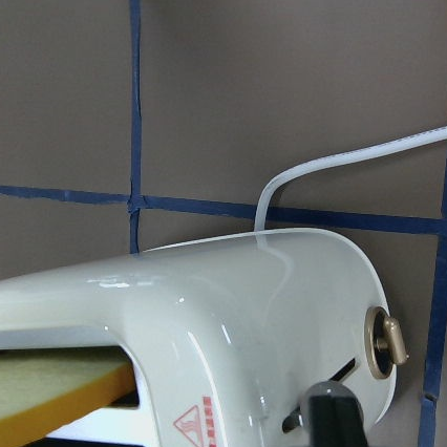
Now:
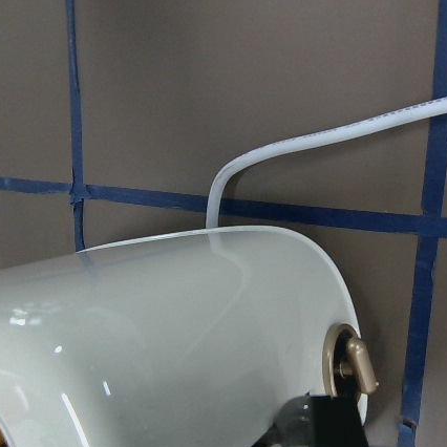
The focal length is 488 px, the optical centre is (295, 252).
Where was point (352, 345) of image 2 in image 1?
[387, 322]
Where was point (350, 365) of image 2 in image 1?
[386, 340]
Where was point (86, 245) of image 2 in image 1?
[141, 248]
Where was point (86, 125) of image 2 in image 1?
[145, 144]
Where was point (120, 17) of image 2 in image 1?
[180, 53]
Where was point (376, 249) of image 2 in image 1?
[402, 248]
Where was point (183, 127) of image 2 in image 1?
[234, 146]
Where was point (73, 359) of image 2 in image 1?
[195, 307]
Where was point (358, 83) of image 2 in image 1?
[388, 110]
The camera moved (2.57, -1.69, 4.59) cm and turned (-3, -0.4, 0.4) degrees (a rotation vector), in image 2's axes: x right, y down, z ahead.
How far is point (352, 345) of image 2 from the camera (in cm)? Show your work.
Same point in image 1: (387, 322)
Lens distortion: small
Without the rotation = (387, 322) rotated by (3, 0.4, -0.4) degrees = (390, 296)
Parallax in y = 296 − 345 = -49 px
Pixels from centre = 296 − 252 = 44 px
Depth = (focal length × move down − pixels from centre × move ahead) ÷ parallax = (488 × (-1.69) − 44 × 4.59) ÷ (-49) = (-824.72 − 201.96) ÷ (-49) = -1026.68 ÷ (-49) = 21.0 cm
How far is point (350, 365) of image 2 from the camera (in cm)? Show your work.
Same point in image 1: (386, 340)
Lens distortion: small
Without the rotation = (386, 340) rotated by (3, 0.4, -0.4) degrees = (389, 313)
Parallax in y = 313 − 365 = -52 px
Pixels from centre = 313 − 252 = 61 px
Depth = (focal length × move down − pixels from centre × move ahead) ÷ parallax = (488 × (-1.69) − 61 × 4.59) ÷ (-52) = (-824.72 − 279.99) ÷ (-52) = -1104.71 ÷ (-52) = 21.2 cm
